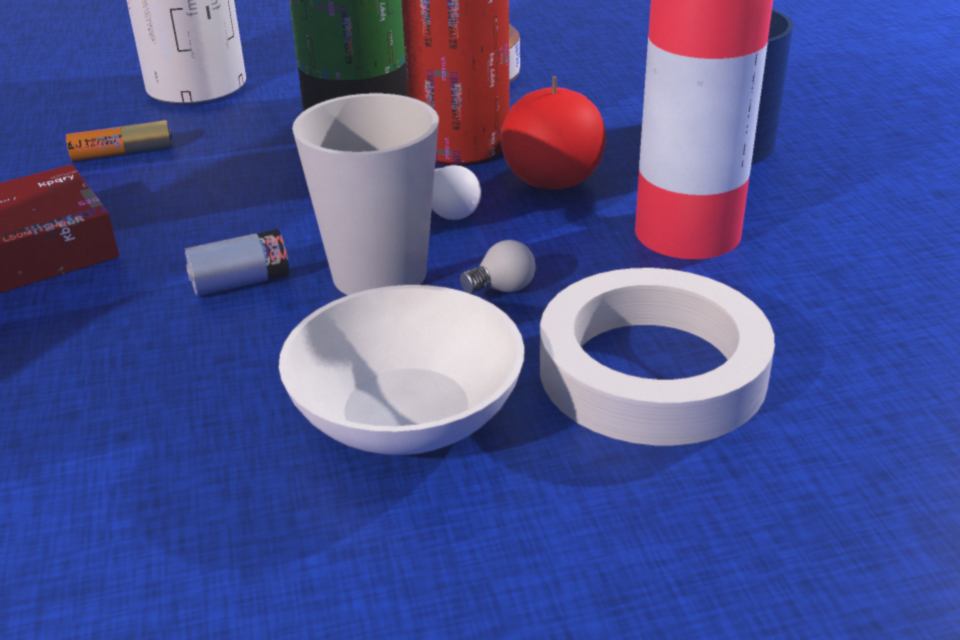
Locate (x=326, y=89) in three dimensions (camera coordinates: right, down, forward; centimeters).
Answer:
(-10.3, -15.4, 71.4)

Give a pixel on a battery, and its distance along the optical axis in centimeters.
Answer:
[119, 140], 70.1 centimeters

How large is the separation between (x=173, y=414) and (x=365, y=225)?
0.426 feet

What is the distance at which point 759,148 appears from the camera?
2.221ft

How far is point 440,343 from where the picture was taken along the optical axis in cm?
50.7

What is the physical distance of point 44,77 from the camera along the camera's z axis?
83.0cm

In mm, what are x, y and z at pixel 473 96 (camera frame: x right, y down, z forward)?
(-4, -138, 658)

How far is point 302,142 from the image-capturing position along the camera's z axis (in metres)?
0.514

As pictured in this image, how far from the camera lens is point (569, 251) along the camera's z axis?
1.961 ft

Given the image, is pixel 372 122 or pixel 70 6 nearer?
pixel 372 122

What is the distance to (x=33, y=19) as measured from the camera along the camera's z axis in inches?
37.14

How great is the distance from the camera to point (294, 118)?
755 millimetres

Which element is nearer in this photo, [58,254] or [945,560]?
[945,560]

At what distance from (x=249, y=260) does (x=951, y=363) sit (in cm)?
35.3

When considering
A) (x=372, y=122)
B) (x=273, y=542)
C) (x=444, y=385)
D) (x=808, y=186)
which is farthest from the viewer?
(x=808, y=186)

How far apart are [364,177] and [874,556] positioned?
280 millimetres

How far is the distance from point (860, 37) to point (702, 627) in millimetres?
629

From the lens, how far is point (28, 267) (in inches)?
22.70
